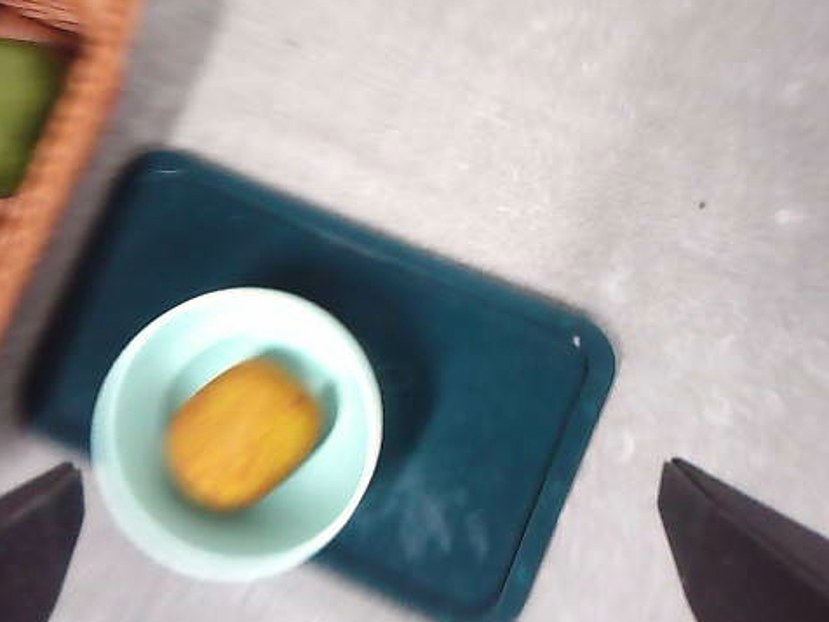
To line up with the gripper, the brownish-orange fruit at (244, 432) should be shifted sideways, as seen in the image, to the right.
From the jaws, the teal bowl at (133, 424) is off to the left as seen in the photo.
